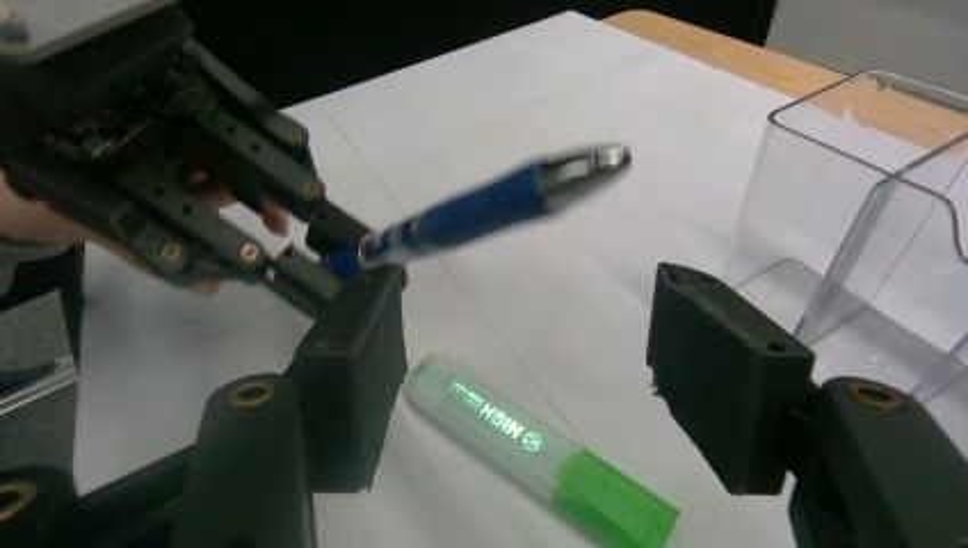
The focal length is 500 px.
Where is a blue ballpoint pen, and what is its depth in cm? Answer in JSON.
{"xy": [546, 186], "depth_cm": 9.4}
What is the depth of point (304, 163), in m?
0.184
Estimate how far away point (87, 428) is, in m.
0.238
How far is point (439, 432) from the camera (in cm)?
21.5
